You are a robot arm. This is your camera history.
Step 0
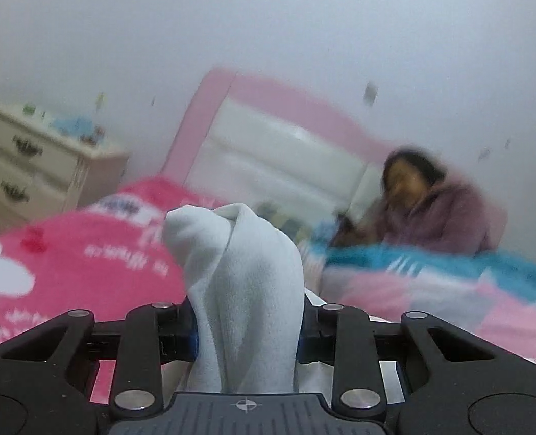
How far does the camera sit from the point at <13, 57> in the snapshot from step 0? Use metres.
Roughly 1.184 m.
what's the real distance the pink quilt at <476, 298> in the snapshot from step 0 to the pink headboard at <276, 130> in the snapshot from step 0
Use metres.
Roughly 1.016 m.
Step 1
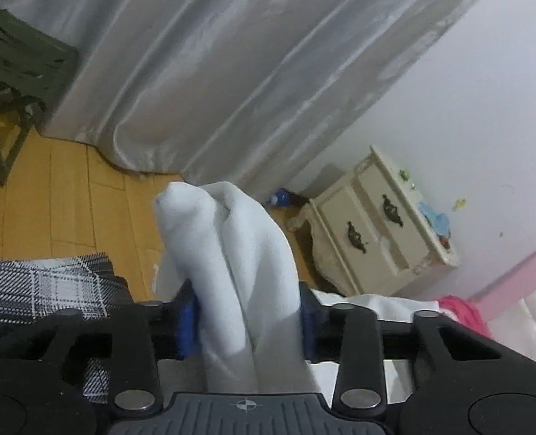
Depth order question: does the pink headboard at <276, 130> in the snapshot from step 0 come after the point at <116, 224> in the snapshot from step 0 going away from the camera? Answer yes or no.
Yes.
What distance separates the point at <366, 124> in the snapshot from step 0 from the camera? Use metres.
Roughly 1.466 m.
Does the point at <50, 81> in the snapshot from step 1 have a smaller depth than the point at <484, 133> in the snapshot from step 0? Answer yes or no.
Yes.
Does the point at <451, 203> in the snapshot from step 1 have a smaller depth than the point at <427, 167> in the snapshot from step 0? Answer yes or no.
No.
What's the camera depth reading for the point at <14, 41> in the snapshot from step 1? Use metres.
Roughly 0.682 m.
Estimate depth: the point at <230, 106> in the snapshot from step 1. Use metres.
Roughly 1.180 m.
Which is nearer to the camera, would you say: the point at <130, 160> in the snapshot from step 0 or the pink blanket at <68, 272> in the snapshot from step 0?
The pink blanket at <68, 272> in the snapshot from step 0.
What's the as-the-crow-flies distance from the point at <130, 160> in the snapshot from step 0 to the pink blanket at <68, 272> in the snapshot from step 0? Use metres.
Roughly 1.014 m.
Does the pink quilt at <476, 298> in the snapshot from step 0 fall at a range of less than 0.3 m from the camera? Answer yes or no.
No.
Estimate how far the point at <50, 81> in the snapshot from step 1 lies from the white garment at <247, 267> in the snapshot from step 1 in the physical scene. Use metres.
Roughly 0.884 m.
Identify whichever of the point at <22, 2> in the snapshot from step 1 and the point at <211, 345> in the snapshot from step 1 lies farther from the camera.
The point at <22, 2> in the snapshot from step 1.
